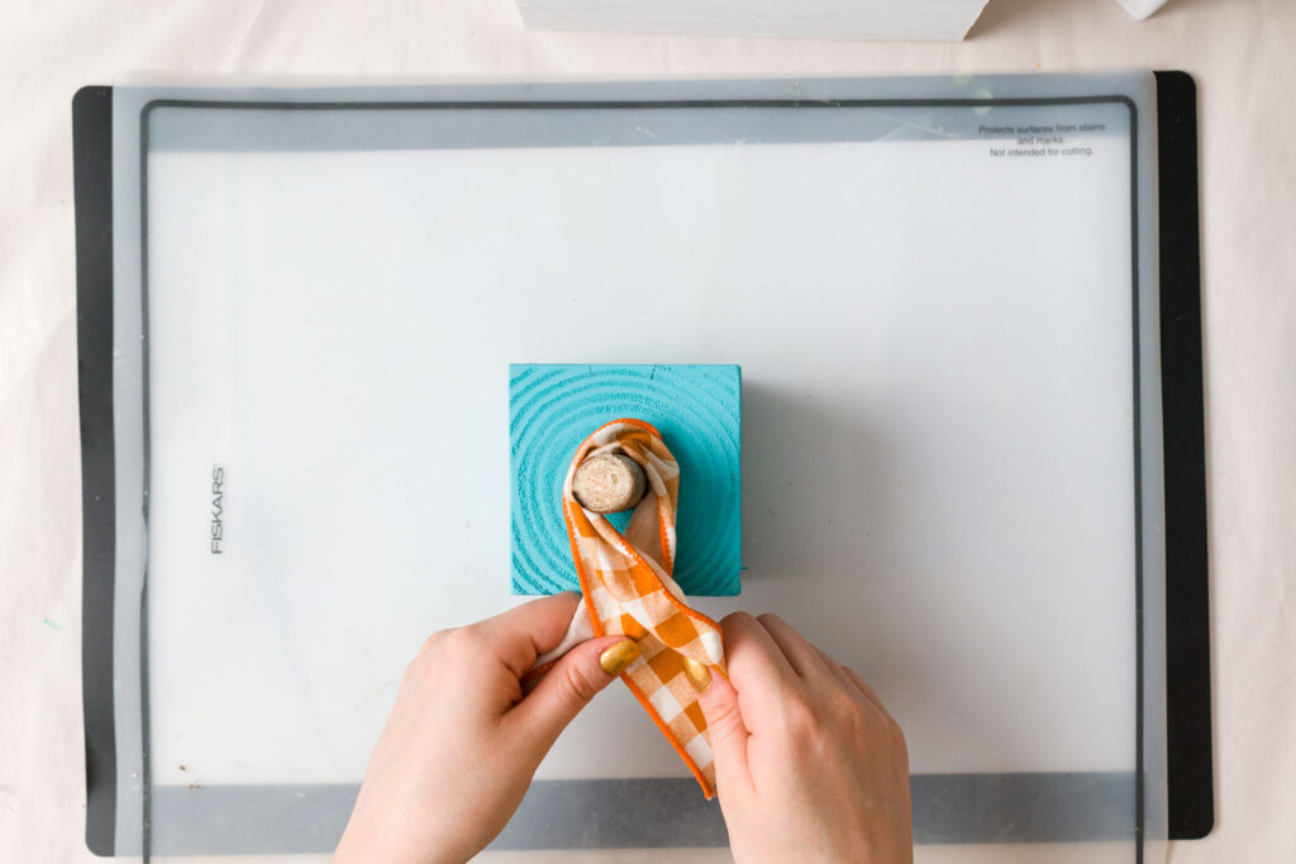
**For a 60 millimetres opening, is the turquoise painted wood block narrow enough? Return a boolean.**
False

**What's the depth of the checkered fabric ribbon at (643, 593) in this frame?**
Approx. 352 millimetres.

